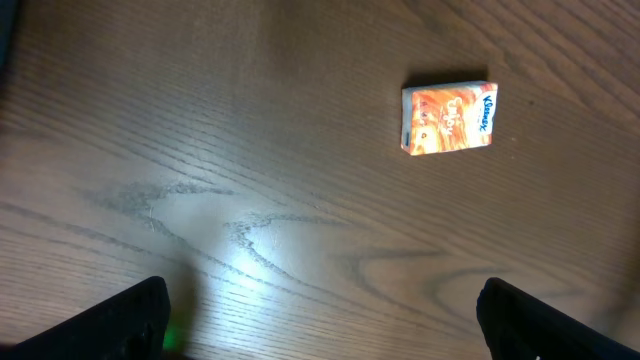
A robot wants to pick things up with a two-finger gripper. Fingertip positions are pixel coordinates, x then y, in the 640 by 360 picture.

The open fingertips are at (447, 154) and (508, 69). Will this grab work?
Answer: No

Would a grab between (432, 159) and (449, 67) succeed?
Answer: Yes

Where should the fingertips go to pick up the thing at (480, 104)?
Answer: [[440, 158], [442, 70]]

